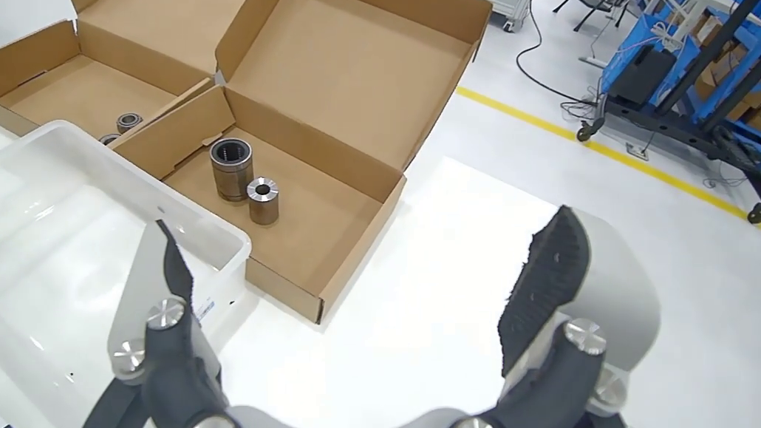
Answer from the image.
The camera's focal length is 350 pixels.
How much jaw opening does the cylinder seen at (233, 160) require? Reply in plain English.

About 4.6 cm.

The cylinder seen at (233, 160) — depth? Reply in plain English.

Maybe 45.7 cm.

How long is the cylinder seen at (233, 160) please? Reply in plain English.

around 8.1 cm

